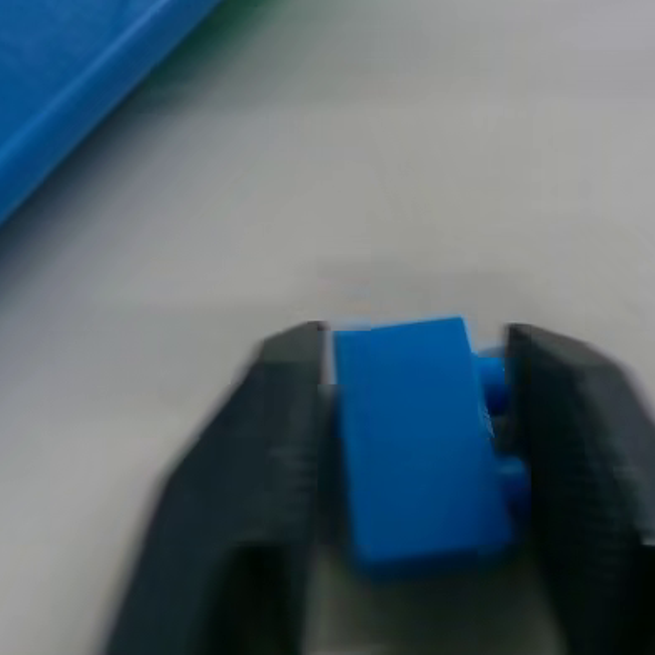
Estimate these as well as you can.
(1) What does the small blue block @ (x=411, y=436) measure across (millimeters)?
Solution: I'd estimate 19 mm.
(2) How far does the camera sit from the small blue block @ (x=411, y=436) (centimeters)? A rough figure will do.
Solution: 8 cm from the camera.
